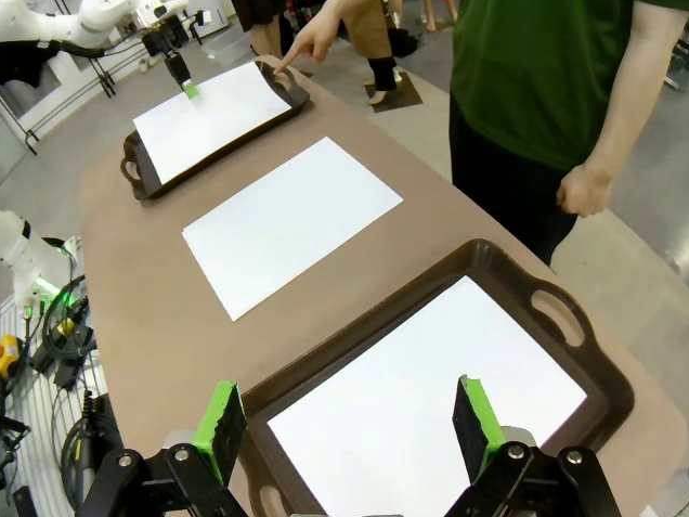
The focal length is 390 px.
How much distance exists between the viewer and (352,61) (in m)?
2.522

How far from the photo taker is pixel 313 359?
1.410 feet

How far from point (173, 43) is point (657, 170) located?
218.1 centimetres

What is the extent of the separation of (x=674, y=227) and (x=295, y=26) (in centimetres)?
307.0

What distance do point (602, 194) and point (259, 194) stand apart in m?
0.558

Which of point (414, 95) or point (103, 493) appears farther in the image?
point (414, 95)

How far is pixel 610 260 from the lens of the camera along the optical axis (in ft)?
4.447

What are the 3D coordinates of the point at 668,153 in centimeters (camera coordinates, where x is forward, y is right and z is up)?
(159.7, 182.6, 61.2)

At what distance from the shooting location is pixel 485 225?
510 millimetres

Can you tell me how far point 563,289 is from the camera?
39.8 cm

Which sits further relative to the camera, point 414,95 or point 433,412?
point 414,95

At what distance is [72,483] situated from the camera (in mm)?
519

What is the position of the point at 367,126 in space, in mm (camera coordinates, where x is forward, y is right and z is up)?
(676, 42, 238)

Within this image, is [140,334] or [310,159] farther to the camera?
[310,159]

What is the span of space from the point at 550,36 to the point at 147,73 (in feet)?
13.968

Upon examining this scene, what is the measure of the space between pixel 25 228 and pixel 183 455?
915 mm

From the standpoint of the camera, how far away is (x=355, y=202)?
578 mm

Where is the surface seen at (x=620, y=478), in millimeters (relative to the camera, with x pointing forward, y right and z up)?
(297, 299, -235)

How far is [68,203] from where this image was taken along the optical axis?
2467 millimetres

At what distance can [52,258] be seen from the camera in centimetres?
76.0

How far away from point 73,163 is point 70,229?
97.7cm

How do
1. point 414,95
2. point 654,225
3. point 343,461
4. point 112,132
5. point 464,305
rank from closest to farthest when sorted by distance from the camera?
1. point 343,461
2. point 464,305
3. point 654,225
4. point 414,95
5. point 112,132

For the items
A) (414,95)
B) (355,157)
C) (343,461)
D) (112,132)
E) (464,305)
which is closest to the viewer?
(343,461)
